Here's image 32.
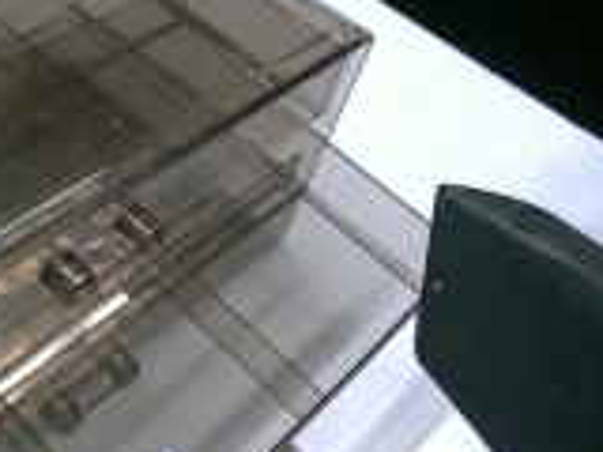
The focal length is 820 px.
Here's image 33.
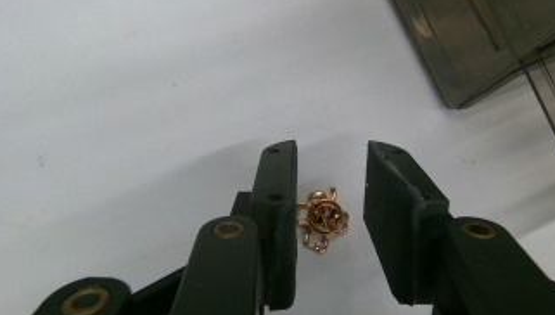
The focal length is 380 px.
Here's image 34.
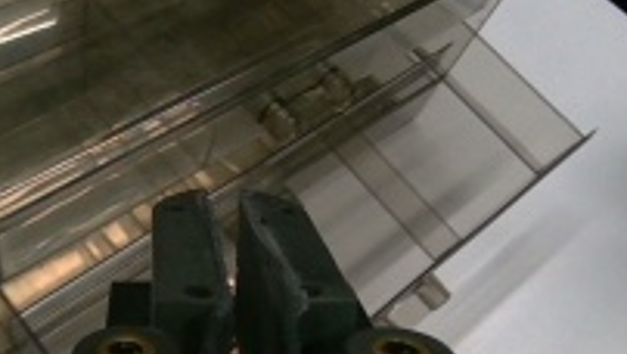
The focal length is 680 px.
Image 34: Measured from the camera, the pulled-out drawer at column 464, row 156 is 35 centimetres away.
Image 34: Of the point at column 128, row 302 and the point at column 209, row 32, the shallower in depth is the point at column 128, row 302.
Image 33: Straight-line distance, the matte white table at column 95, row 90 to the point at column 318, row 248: 9 centimetres.
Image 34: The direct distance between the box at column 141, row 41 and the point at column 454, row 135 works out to 19 centimetres.
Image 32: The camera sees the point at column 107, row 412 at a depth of 26 centimetres.
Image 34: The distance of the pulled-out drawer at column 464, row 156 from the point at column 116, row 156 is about 22 centimetres.
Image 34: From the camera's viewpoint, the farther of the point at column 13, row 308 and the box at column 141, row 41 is the box at column 141, row 41.
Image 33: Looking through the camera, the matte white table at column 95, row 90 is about 13 centimetres away.
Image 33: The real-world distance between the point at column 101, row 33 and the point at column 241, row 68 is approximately 5 centimetres.
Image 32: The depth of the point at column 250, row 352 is 29 centimetres.
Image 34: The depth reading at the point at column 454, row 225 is 32 centimetres.
